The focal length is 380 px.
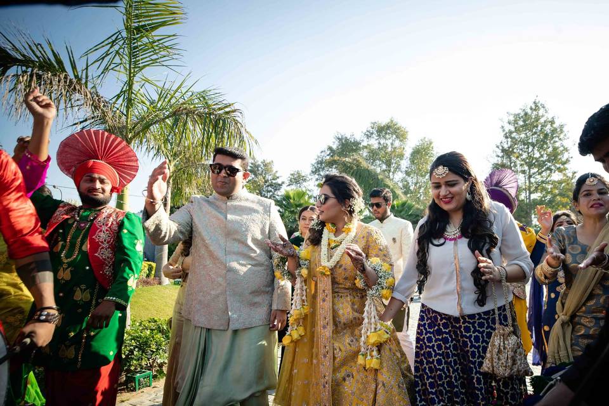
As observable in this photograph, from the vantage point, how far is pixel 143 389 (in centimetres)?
489

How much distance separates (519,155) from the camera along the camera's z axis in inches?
1021

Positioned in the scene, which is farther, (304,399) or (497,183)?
(497,183)

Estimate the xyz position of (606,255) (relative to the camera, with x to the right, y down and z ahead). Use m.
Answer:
(2.06, 0.36, 2.59)

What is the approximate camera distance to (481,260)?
2.51m

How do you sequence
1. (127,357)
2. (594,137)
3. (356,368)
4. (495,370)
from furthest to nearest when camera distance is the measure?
(127,357), (356,368), (495,370), (594,137)

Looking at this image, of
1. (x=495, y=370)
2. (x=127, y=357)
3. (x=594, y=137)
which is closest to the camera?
(x=594, y=137)

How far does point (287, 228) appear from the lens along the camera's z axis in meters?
19.6

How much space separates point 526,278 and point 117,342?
3.06 metres

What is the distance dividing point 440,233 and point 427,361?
0.94m

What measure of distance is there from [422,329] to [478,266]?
67cm

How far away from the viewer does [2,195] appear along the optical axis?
6.09 feet

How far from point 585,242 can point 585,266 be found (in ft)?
3.51

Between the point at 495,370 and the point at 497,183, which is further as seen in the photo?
the point at 497,183

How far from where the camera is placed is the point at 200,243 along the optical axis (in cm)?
358

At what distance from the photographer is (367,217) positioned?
24516 millimetres

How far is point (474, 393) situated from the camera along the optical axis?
2.57 metres

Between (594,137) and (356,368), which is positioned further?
(356,368)

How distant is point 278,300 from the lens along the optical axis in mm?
3488

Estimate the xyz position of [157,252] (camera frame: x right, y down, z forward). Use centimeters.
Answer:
(-420, 142, 1081)

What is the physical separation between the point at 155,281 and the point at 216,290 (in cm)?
1196

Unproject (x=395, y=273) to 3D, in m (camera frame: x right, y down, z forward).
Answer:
(1.44, 1.12, 6.00)

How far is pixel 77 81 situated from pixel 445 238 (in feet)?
16.1
